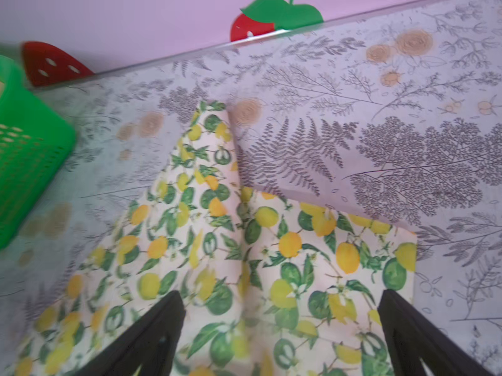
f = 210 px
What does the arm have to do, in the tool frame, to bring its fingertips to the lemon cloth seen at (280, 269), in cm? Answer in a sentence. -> Using the gripper's own axes, the move from the fingertips to the lemon cloth seen at (280, 269) is 0.3 cm to the left, 7.1 cm down and 8.5 cm forward.
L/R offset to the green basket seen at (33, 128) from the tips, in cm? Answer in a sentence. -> The sideways correction needed to align the end effector with the green basket is 32.7 cm to the left.
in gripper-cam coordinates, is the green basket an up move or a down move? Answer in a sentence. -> To be aimed dead at the green basket, I should move in my camera view up.
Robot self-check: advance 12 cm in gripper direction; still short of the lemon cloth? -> no
